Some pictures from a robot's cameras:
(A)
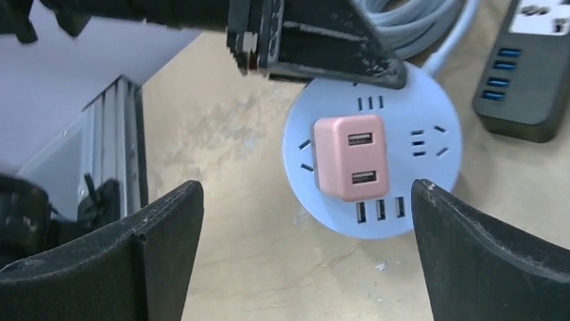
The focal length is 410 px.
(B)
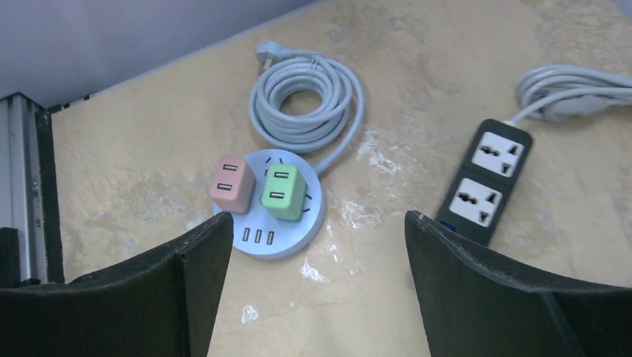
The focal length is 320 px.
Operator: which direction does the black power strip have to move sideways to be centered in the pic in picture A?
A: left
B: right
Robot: A: left
